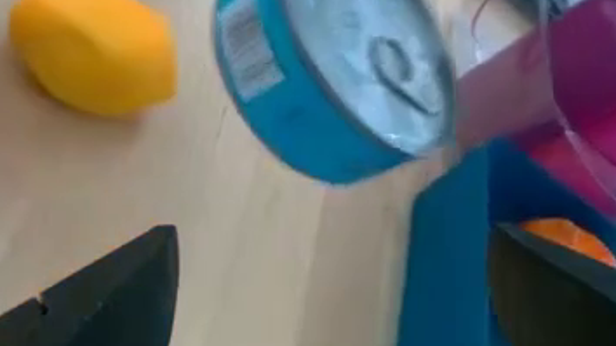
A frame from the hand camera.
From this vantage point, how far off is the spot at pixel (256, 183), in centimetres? The depth is 30.8cm.
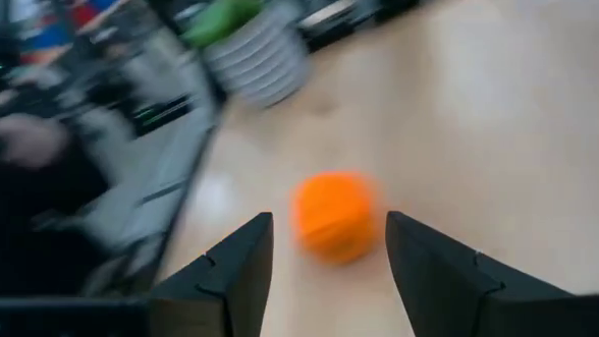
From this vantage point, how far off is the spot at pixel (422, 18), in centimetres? The depth is 49.0cm.
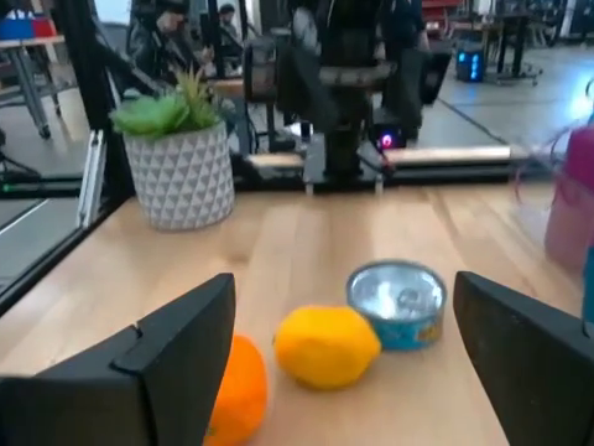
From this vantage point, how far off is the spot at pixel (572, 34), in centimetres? The depth is 552.1cm.
